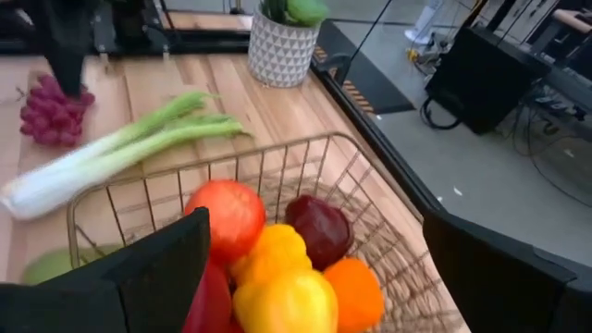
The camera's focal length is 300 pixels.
Query: How much do the fingers need to go left or right to get in line with the yellow pepper seen at (288,301)? Measure in cm.
Result: left by 1.5 cm
Query: Along the gripper's pointing direction, would the yellow pepper seen at (288,301) lie beyond a 18 cm advance?
1. Yes
2. No
Result: 2
